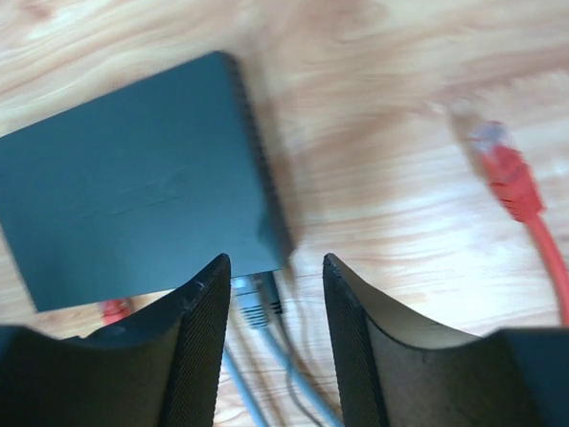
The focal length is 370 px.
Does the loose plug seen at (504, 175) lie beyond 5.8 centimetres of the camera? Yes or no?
Yes
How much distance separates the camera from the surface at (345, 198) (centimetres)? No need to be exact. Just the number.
18
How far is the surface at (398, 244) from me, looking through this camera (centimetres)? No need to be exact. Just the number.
18
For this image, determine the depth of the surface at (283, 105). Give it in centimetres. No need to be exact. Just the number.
18
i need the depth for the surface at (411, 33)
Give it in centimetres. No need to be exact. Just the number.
16
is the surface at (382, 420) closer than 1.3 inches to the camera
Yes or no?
No
